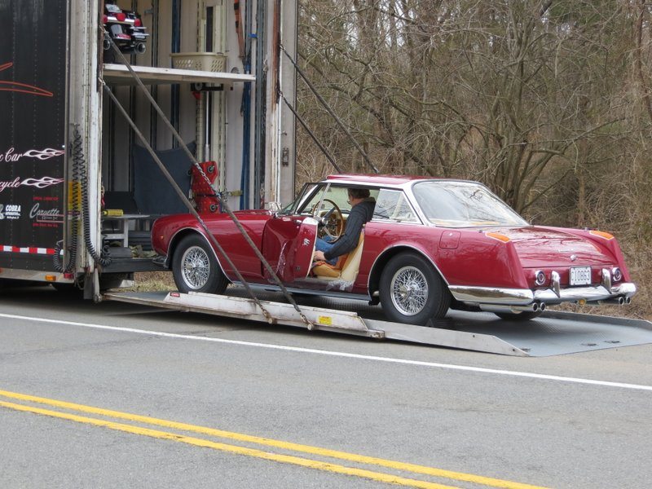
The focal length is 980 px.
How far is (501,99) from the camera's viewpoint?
57.4ft

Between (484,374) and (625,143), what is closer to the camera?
(484,374)

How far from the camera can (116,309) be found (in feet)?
42.8

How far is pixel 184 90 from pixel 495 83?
616 cm

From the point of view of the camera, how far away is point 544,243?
9836mm

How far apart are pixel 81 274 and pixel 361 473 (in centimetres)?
711

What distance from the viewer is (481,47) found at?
18000 mm

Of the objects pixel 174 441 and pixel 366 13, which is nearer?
pixel 174 441

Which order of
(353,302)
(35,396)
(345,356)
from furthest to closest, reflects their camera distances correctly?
(353,302), (345,356), (35,396)

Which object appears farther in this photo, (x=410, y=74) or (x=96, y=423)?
(x=410, y=74)

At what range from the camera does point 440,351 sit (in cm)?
941

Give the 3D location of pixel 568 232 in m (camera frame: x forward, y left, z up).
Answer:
(10.45, -2.58, 0.13)

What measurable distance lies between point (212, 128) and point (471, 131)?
20.3 feet

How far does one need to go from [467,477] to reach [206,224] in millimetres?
7124

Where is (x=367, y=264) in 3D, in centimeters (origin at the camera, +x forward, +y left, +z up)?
(1052, -45, -21)

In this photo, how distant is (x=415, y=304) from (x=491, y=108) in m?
8.40

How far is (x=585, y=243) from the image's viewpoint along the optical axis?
33.4ft

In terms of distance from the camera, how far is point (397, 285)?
10297 mm

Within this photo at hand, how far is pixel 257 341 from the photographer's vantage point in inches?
397

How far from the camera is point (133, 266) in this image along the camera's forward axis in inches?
481

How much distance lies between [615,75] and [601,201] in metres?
2.25

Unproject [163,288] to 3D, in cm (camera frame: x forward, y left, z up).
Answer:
(1484, 246, -67)

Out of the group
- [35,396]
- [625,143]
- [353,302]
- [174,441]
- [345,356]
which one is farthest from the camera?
[625,143]
